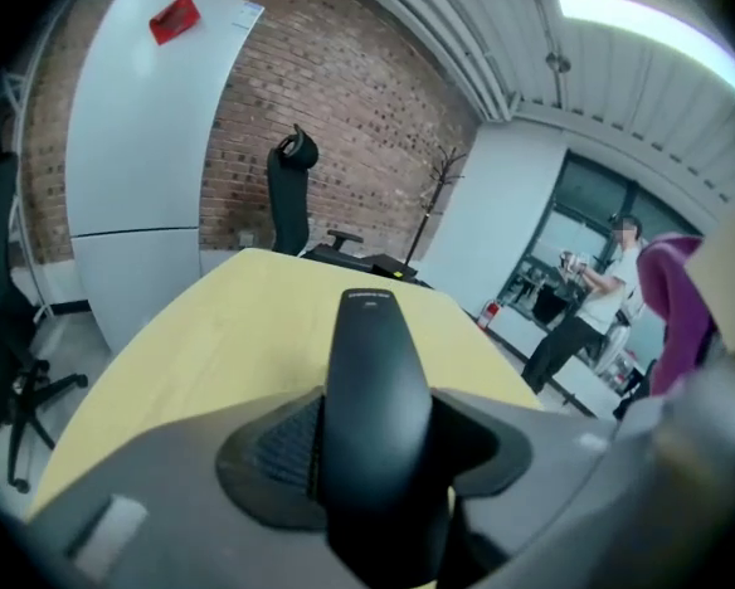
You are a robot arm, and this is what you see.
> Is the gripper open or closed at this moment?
Closed on an object
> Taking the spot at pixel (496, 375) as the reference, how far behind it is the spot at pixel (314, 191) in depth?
97.8cm
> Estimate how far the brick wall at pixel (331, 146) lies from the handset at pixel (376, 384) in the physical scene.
152.0cm
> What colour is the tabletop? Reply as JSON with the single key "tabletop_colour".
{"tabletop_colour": "yellow"}
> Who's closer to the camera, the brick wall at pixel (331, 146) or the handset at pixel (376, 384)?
the handset
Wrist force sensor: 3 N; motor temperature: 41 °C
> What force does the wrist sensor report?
3 N
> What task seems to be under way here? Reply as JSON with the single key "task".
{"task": "picking up or placing a slim black handset-like object at a table"}
